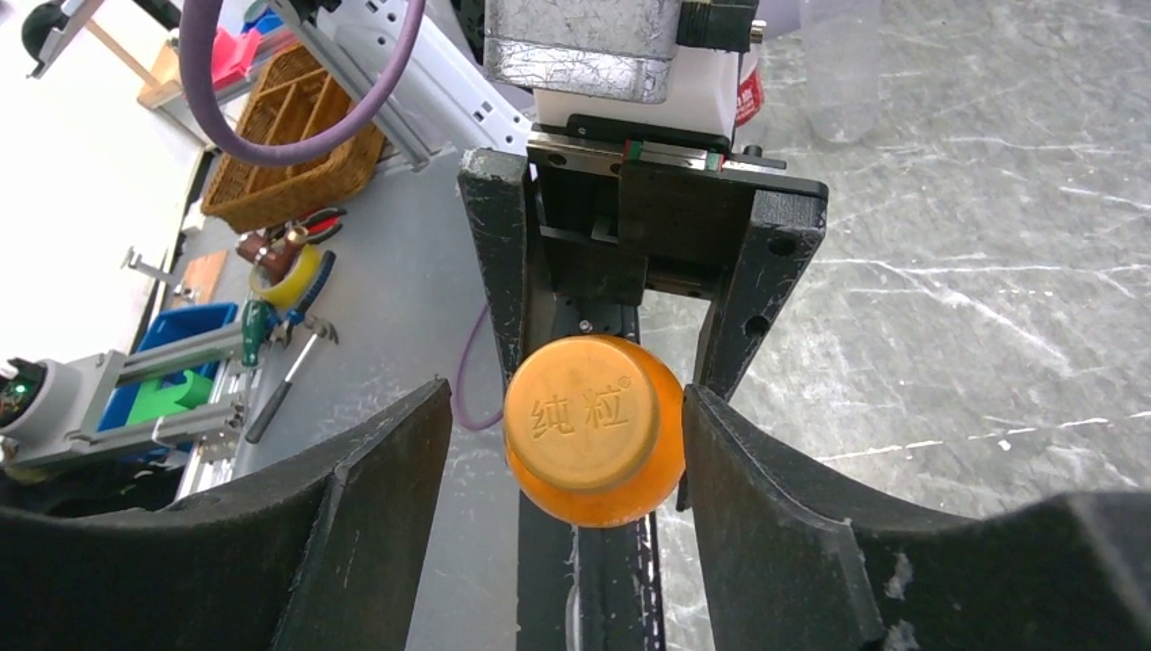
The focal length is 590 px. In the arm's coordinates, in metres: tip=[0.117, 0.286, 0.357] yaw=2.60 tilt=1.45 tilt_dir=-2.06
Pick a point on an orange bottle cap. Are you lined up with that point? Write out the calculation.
Orange bottle cap: at (591, 414)
Going straight down, the gripper lands at: (563, 396)
Offset right in the image ≈ 0.006 m
Offset up in the image ≈ -0.004 m
Image right, in the arm's axes = (cos(yaw), sin(yaw)) = (cos(2.60), sin(2.60)) = (-0.857, 0.516)
Image up, in the arm's axes = (-sin(yaw), cos(yaw)) = (-0.516, -0.857)
Move = offset right · image right + offset up · image up = 0.006 · (-0.857, 0.516) + (-0.004) · (-0.516, -0.857) = (-0.003, 0.007) m
Target = tip + move = (0.117, 0.286) + (-0.003, 0.007) = (0.114, 0.293) m
Length of the move = √((-0.003)² + 0.007²) = 0.008 m
Lined up (within 0.02 m)? 0.008 < 0.02, so yes
